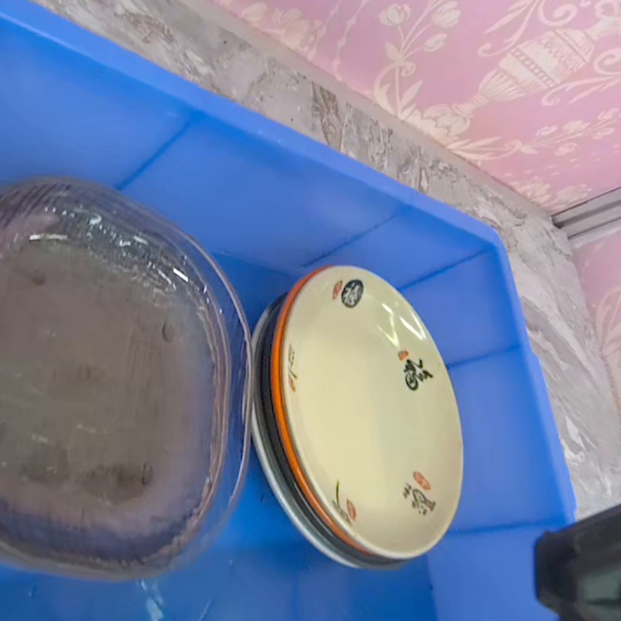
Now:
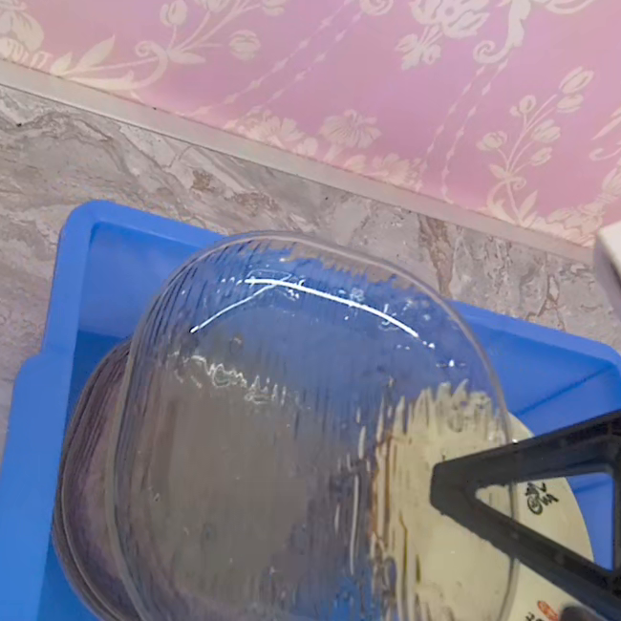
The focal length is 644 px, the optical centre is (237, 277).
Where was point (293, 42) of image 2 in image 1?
out of view
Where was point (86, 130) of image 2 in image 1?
out of view
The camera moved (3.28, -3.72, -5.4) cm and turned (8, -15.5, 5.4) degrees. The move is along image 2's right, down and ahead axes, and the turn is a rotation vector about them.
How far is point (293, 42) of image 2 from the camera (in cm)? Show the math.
In image 1: out of view, so can't triangulate
Depth by eye ≈ 45.8 cm
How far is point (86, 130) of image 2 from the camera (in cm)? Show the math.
In image 1: out of view, so can't triangulate
Depth by eye ≈ 44.2 cm
